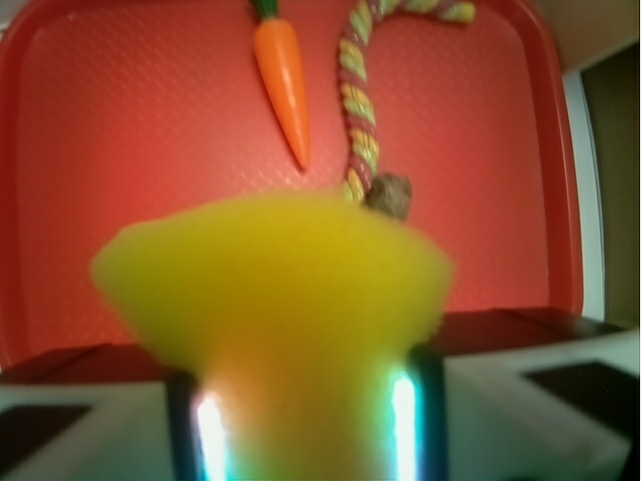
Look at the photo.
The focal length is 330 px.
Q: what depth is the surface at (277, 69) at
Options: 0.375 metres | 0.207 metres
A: 0.207 metres
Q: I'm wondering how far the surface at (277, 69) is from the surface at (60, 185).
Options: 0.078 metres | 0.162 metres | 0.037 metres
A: 0.162 metres
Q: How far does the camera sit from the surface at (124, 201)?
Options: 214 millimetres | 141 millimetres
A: 214 millimetres
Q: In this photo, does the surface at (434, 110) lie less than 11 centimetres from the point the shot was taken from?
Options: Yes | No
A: No
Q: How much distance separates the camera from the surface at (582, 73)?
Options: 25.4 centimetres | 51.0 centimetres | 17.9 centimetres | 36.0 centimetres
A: 25.4 centimetres
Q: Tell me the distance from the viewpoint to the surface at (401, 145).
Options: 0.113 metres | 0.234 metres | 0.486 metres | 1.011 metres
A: 0.234 metres
